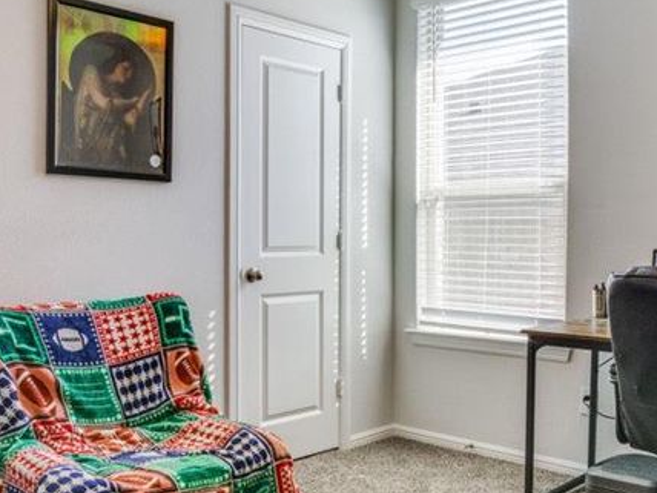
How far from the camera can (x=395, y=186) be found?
14.8 ft

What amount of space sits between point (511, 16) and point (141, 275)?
2.18 meters

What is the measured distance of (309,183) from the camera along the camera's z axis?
4.11 meters

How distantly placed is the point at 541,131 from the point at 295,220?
1.29 m

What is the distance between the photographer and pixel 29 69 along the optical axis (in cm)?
317

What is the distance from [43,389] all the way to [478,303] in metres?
2.17

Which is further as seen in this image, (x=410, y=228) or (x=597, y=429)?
(x=410, y=228)

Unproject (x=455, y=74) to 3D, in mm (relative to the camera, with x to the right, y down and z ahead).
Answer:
(679, -918, 4225)

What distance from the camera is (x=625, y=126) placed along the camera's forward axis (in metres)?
3.51

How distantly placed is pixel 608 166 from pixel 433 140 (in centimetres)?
106

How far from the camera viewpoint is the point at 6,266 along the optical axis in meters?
3.12

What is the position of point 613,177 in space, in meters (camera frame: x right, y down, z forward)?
(1.31, -0.32, 3.56)

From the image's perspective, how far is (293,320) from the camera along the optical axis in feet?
13.3

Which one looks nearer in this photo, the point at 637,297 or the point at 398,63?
the point at 637,297

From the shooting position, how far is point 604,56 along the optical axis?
358 cm

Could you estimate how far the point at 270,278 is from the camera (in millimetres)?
3955

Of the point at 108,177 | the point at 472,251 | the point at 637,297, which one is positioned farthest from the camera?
the point at 472,251

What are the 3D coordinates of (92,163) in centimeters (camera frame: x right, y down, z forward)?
(-93, -33, 334)

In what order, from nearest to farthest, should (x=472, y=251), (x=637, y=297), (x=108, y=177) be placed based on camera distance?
(x=637, y=297) → (x=108, y=177) → (x=472, y=251)

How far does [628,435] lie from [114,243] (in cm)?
216

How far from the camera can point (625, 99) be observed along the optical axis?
351cm

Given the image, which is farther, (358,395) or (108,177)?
(358,395)

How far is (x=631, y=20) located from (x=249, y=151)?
6.12ft
